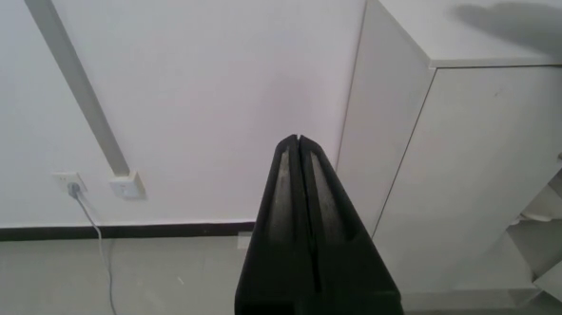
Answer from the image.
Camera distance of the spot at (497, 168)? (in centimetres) 52.0
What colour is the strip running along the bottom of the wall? The strip along the bottom of the wall is black or very dark.
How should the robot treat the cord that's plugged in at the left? Steer clear of it and don't snag or pull it, as it may be live.
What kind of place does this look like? An indoor room
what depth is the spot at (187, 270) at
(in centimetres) 105.7
